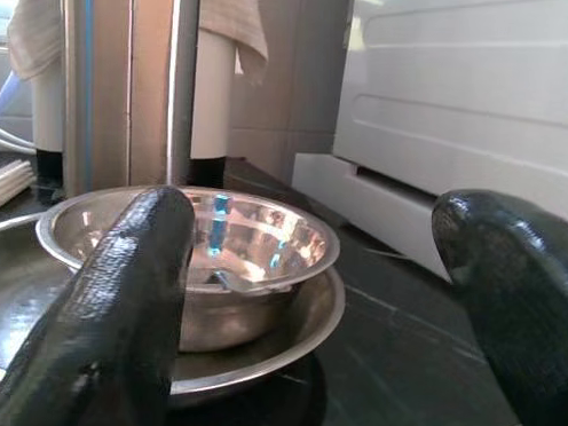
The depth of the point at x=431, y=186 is 415 millimetres.
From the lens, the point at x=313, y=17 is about 646 millimetres away.
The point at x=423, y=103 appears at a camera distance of 426 millimetres.
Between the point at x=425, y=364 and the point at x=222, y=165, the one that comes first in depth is the point at x=425, y=364.
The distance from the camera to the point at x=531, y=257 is 71 millimetres.
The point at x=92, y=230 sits 241 millimetres from the camera.
